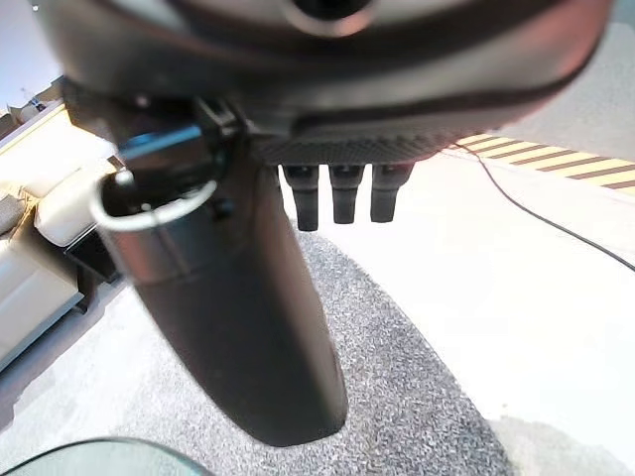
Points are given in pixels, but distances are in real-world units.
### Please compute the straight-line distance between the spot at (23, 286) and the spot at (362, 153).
1261mm

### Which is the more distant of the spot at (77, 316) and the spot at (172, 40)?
the spot at (77, 316)

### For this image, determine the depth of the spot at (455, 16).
41mm

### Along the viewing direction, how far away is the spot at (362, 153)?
65mm

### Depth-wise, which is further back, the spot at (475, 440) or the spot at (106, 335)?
the spot at (106, 335)

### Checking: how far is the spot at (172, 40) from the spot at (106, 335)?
1096mm

